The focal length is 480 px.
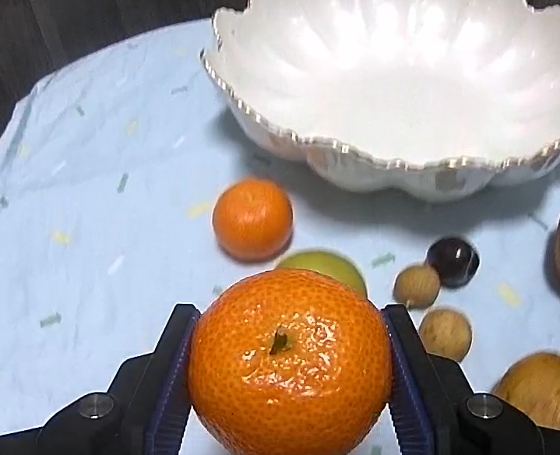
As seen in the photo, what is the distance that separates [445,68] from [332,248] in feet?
0.68

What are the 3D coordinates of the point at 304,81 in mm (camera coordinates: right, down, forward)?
(20, -116, 368)

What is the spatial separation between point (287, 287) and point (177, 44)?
0.41 meters

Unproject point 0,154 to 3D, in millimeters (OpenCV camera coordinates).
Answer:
(-233, -57, 346)

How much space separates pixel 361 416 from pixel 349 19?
0.38 metres

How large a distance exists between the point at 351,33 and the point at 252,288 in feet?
1.15

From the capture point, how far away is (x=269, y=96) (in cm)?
34.2

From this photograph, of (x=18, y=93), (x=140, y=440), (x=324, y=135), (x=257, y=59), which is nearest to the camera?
(x=140, y=440)

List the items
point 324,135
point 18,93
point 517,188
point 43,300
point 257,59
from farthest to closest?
point 18,93 > point 257,59 > point 324,135 > point 517,188 > point 43,300

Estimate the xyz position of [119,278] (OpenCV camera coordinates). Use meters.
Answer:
(-0.092, 0.030, 0.265)

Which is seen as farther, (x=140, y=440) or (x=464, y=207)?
(x=464, y=207)

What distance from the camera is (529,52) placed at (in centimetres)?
33.1

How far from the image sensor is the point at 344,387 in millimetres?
88

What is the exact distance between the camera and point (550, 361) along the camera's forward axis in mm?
173

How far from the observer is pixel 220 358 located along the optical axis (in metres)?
0.09

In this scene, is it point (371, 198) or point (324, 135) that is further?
point (324, 135)

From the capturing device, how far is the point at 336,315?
3.79 inches

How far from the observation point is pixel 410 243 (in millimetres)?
264

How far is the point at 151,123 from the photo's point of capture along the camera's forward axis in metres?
0.36

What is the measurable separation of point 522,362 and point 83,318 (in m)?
0.22

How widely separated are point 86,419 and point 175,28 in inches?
18.74

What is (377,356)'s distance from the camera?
0.10 m

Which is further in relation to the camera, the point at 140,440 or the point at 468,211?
the point at 468,211
